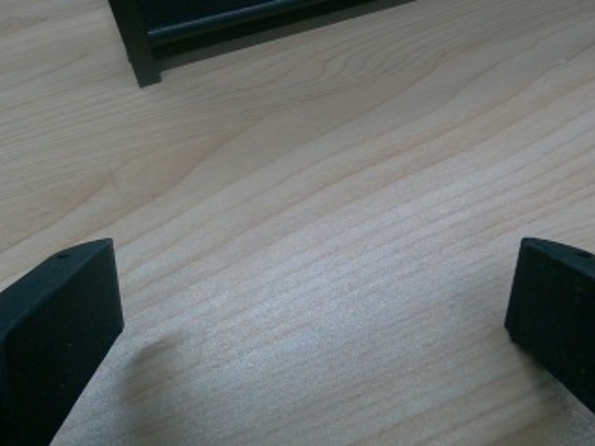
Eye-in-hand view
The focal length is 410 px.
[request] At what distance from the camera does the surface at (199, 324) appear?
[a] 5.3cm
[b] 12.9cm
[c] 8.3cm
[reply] c
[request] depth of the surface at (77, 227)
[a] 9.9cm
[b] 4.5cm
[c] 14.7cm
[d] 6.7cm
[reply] a
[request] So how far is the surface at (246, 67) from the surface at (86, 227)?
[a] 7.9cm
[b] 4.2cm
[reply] a
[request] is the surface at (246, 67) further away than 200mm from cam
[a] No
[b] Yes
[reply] a
